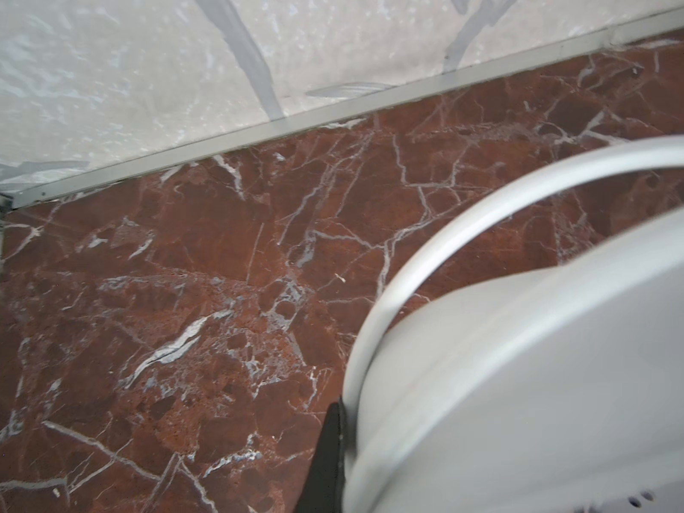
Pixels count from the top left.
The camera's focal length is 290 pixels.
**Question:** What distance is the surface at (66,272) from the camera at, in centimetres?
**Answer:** about 33.1 cm

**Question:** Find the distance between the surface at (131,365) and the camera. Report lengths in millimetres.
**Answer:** about 293 mm

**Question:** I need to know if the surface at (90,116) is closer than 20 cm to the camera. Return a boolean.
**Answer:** false

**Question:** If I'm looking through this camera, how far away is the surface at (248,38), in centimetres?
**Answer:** about 26.1 cm

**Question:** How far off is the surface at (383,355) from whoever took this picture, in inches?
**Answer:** about 3.2 in

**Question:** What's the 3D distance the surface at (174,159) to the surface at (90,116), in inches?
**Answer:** about 3.3 in

